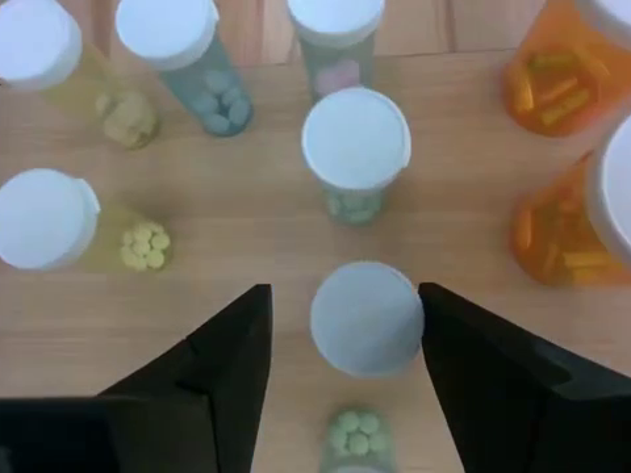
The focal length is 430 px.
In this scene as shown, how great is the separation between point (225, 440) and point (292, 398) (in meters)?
0.09

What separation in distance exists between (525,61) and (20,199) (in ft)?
0.54

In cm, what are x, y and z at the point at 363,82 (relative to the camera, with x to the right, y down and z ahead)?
(1.6, -5.3, 14.6)

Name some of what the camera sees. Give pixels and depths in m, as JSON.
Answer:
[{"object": "white-capped bottle", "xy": [366, 319], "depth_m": 0.097}]

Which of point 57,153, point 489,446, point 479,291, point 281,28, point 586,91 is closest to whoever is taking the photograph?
point 489,446

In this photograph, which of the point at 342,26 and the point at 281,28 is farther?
the point at 281,28

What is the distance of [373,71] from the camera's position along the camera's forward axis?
0.563ft

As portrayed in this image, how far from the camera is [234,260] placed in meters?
0.17

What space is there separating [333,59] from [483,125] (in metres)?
0.07

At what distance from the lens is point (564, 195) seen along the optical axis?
142 millimetres

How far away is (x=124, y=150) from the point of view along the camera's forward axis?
17.6 centimetres

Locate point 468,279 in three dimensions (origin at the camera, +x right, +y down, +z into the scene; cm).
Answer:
(5.6, 1.6, 15.6)

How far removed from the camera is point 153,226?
16.6 centimetres

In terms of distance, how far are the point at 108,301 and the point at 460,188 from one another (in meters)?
0.14

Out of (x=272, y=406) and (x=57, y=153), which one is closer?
(x=272, y=406)

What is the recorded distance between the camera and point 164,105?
17.7cm

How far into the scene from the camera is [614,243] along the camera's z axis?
9.3 centimetres

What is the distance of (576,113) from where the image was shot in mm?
145
